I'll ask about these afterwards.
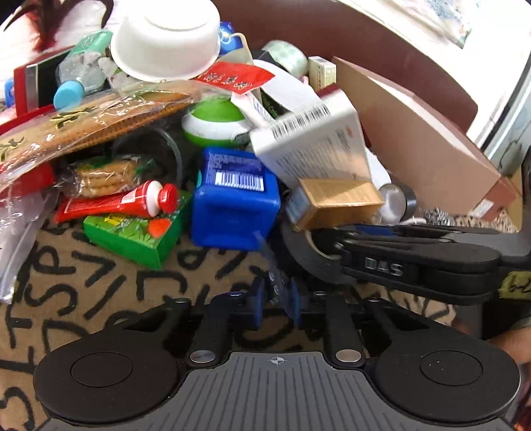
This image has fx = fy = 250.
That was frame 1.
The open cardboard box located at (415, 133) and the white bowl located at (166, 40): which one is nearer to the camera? The white bowl.
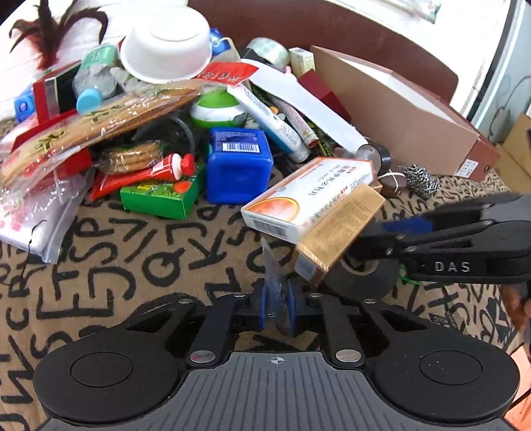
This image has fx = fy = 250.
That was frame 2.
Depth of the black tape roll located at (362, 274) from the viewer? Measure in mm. About 189 millimetres.
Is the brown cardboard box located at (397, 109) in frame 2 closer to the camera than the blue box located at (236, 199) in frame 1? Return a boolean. False
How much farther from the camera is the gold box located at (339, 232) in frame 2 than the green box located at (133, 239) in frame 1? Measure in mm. 26 millimetres.
